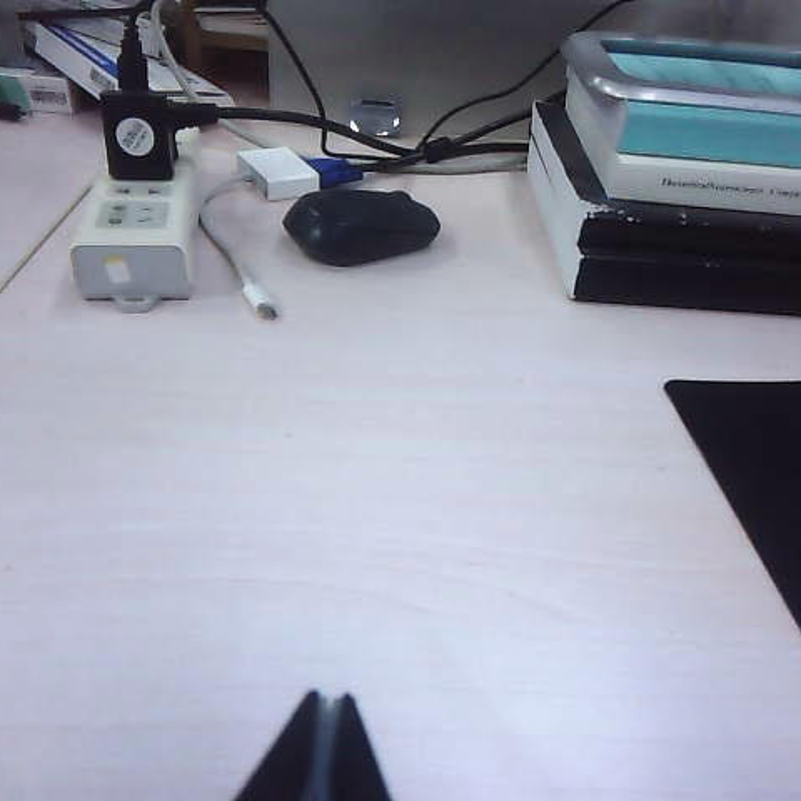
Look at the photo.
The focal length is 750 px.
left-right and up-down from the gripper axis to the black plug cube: 0.142 meters to the left, 0.001 meters up.
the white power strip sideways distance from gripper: 0.129 meters to the left.
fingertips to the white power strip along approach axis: 0.312 meters.
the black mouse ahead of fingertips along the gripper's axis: 0.370 meters.
